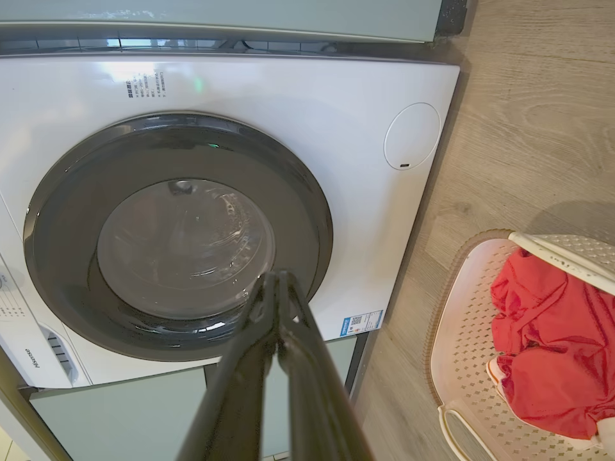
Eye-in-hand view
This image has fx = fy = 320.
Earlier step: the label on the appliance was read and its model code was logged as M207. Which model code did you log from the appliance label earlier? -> M207
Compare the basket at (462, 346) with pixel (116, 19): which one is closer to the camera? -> Pixel (116, 19) is the nearer one.
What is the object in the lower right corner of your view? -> It is a pale laundry basket with red fabric in it.
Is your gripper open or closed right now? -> My gripper looks closed, with its fingertips together.
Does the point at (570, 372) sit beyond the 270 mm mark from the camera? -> Yes.
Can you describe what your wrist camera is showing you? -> A white front-loading washing machine with a dark round door stands between pale green cabinet panels, and appears turned sideways in the view. On the wood-look floor beside it is a pale, perforated basket holding red fabric and a bit of white. My dark gripper reaches in from the bottom edge.
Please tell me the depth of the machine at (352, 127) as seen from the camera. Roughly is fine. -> Close to 515 mm.
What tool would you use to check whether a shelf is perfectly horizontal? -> A spirit level
